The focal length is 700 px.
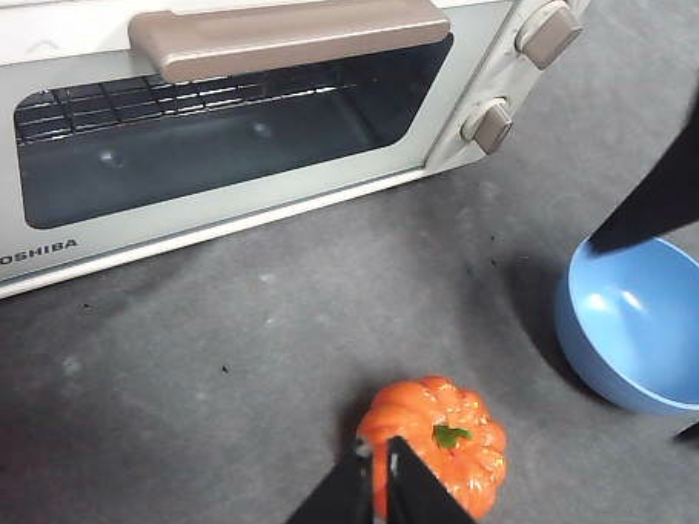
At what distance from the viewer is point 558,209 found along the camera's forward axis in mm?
566

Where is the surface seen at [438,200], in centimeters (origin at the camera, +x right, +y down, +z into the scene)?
(6.8, -4.7, 52.9)

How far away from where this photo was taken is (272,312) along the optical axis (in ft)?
1.408

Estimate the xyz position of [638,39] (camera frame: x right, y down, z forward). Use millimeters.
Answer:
(314, -242, 761)

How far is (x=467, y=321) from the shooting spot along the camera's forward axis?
18.56 inches

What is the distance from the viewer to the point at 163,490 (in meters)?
0.351

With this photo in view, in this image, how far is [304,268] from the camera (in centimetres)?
45.5

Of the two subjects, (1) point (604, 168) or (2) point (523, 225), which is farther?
(1) point (604, 168)

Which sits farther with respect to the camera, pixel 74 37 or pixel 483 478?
pixel 483 478

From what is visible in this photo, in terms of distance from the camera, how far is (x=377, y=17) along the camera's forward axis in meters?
0.296

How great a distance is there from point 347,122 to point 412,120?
0.040 meters

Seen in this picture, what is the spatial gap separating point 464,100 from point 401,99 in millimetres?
43

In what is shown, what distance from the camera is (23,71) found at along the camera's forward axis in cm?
25.4

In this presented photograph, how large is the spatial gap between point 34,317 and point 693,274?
1.417 ft

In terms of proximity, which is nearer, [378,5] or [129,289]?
[378,5]

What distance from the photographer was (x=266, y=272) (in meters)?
0.445

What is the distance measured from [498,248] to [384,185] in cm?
10.4

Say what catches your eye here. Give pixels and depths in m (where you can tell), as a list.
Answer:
- pumpkin [438,443]: 0.362 m
- steamer [215,108]
